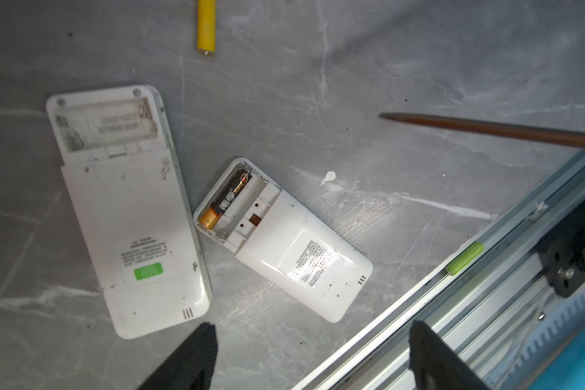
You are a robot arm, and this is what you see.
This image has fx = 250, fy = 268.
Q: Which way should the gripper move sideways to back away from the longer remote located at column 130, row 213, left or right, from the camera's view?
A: Right.
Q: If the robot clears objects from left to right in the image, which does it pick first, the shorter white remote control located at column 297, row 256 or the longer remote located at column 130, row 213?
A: The longer remote.
